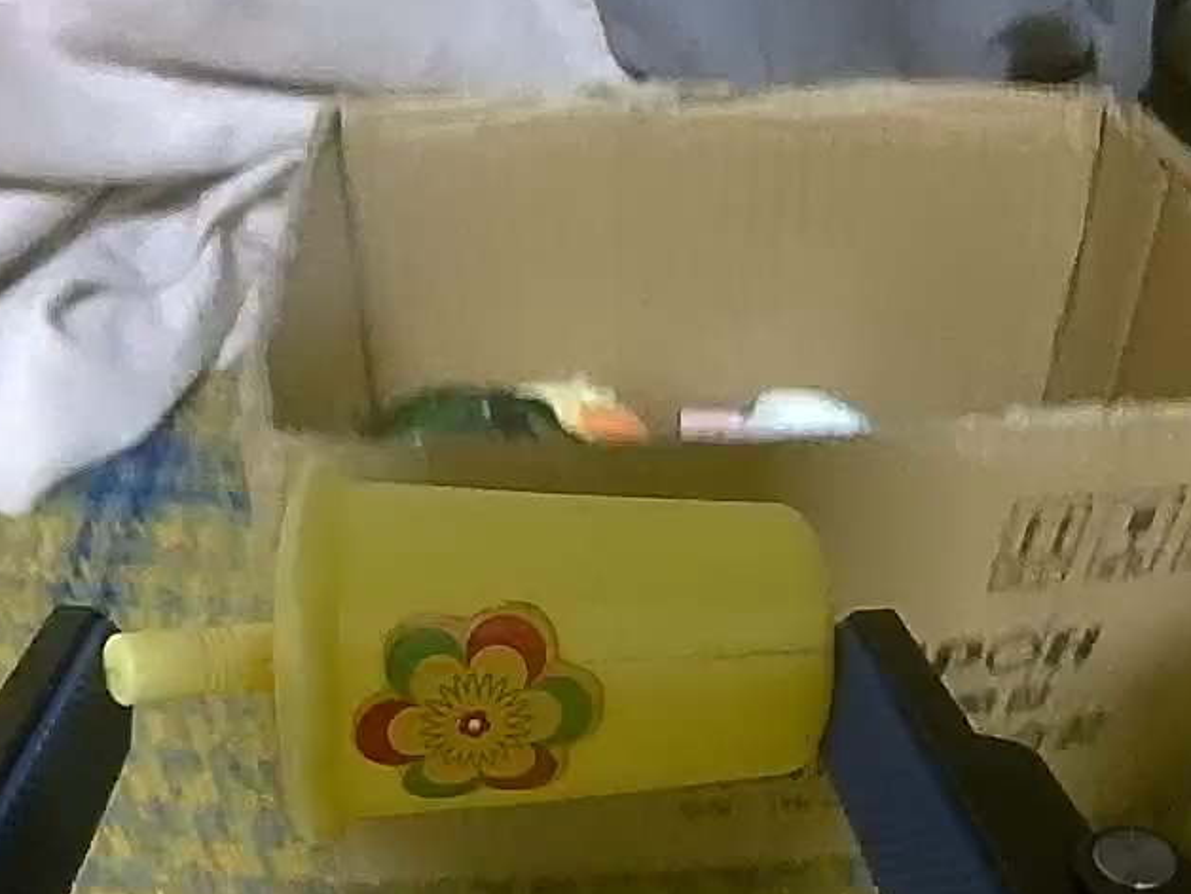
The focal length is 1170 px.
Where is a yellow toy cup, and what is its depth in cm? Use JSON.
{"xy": [459, 648], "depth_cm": 10.7}
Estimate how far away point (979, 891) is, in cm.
7.1
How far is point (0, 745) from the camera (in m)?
0.086
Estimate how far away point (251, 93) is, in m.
0.444
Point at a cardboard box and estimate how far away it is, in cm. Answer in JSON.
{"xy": [732, 262], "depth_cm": 33.8}
